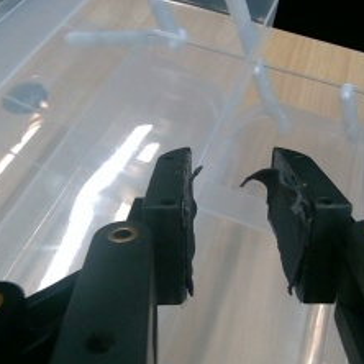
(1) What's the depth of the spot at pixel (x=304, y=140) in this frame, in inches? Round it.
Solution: 15 in
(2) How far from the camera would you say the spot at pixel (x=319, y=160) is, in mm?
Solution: 366 mm
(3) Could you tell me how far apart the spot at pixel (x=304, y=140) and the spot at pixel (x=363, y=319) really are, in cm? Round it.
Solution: 33 cm
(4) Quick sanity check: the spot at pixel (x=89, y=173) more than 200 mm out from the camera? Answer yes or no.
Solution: yes
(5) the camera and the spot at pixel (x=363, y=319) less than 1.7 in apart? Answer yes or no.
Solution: no
